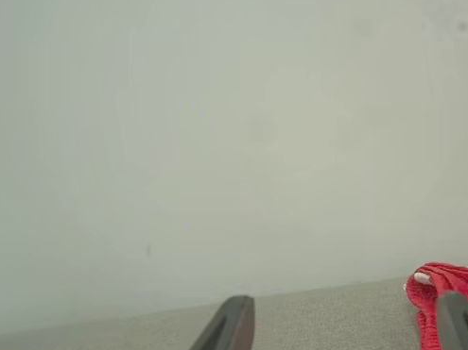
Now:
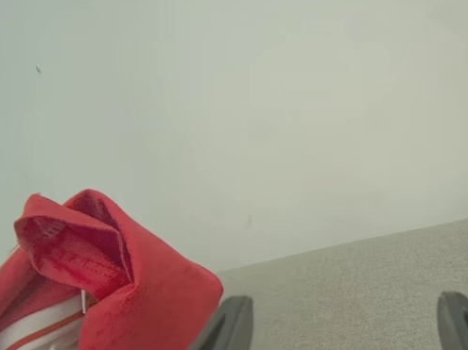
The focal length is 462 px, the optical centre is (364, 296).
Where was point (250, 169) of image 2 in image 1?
[147, 196]
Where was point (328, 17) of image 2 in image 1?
[243, 30]
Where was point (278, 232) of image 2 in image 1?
[181, 269]
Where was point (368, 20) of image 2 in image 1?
[291, 38]
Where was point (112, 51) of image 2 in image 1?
out of view
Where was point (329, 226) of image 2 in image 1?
[241, 266]
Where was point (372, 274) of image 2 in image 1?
out of view
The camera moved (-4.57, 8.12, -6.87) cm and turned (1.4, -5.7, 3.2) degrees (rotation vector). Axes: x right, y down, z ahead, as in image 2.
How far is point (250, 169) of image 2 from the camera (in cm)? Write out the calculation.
Match in image 1: (147, 196)
Lens distortion: small
Corrected for the turn = (147, 196) rotated by (-1.4, 5.7, -3.2) degrees = (197, 222)
Parallax in x = 197 - 250 = -53 px
Pixels from centre = 197 - 364 = -167 px
Depth = (focal length · move right - pixels from centre · move ahead) / parallax = (462 · (-4.57) - (-167) · (-6.87)) / (-53) = (-2111.34 - 1147.29) / (-53) = -3258.63 / (-53) = 61.5 cm
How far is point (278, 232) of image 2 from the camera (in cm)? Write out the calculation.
Match in image 1: (181, 269)
Lens distortion: small
Corrected for the turn = (181, 269) rotated by (-1.4, 5.7, -3.2) degrees = (232, 290)
Parallax in y = 290 - 232 = 58 px
Pixels from centre = 290 - 296 = -6 px
Depth = (focal length · move down - pixels from centre · move ahead) / parallax = (462 · 8.12 - (-6) · (-6.87)) / 58 = (3751.44 - 41.22) / 58 = 3710.22 / 58 = 64.0 cm
